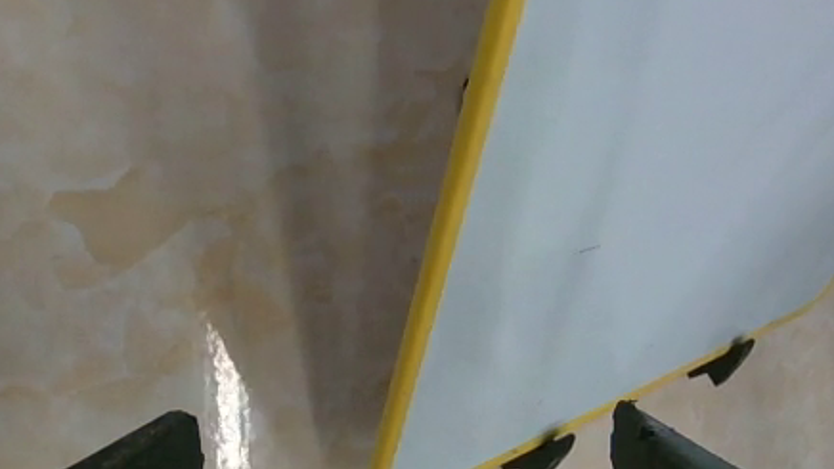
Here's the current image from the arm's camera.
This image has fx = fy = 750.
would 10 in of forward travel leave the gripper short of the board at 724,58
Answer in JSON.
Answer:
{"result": false}
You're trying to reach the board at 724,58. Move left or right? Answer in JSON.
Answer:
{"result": "right"}
